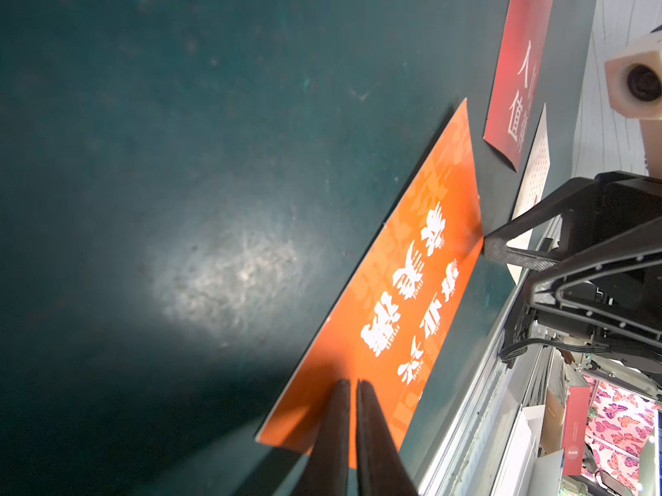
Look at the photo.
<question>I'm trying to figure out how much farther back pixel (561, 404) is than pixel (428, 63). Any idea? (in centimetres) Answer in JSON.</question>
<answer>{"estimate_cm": 45.6}</answer>
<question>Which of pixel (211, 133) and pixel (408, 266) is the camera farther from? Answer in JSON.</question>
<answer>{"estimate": "pixel (408, 266)"}</answer>
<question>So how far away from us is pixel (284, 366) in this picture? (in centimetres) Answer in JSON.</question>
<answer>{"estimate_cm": 8.1}</answer>
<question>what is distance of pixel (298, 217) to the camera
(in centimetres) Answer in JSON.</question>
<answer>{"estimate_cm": 7.4}</answer>
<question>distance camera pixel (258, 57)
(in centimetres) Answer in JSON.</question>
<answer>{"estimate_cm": 5.8}</answer>
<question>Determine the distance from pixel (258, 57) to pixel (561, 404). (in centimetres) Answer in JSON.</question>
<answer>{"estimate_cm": 79.2}</answer>
